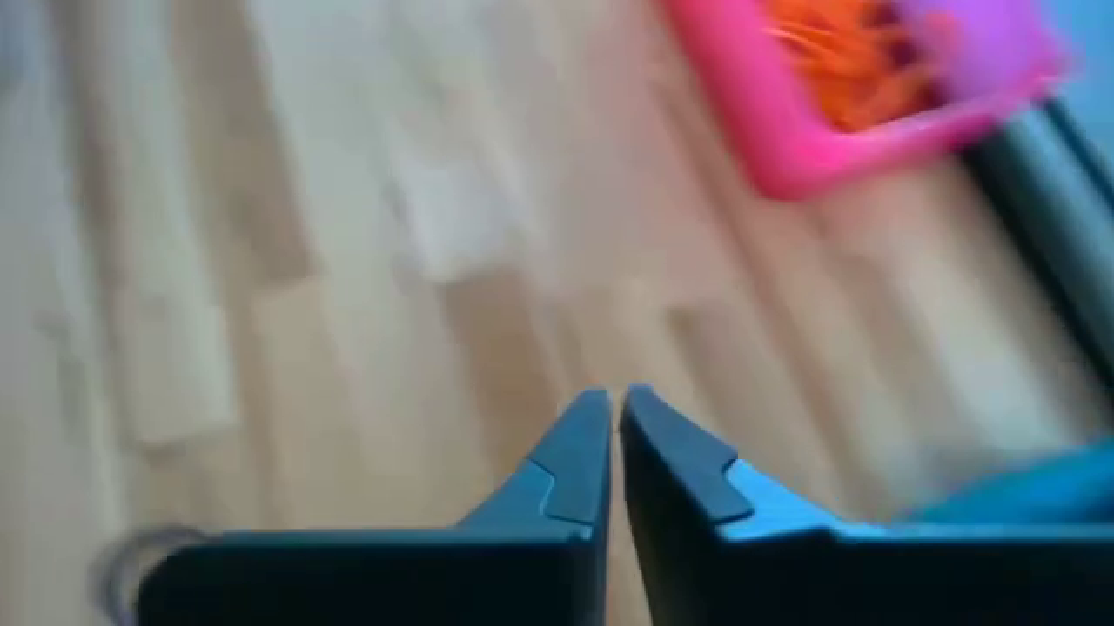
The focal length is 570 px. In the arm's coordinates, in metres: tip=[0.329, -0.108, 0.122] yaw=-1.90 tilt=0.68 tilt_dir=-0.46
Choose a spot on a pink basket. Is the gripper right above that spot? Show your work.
Pink basket: at (803, 155)
Going straight down, the gripper lands at: (561, 456)
Offset right in the picture ≈ 0.093 m
Offset up in the picture ≈ 0.115 m
Picture right, in the arm's axes = (cos(yaw), sin(yaw)) = (cos(-1.90), sin(-1.90)) = (-0.323, -0.946)
Picture up, in the arm's axes = (-sin(yaw), cos(yaw)) = (0.946, -0.323)
Move = offset right * picture right + offset up * picture up = 0.093 * (-0.323, -0.946) + 0.115 * (0.946, -0.323) = (0.079, -0.125) m
Target = tip + move = (0.329, -0.108) + (0.079, -0.125) = (0.408, -0.233) m
Distance to move = sqrt(0.079^2 + (-0.125)^2) = 0.148 m
Lined up (within 0.02 m)? 0.148 >= 0.02, so no
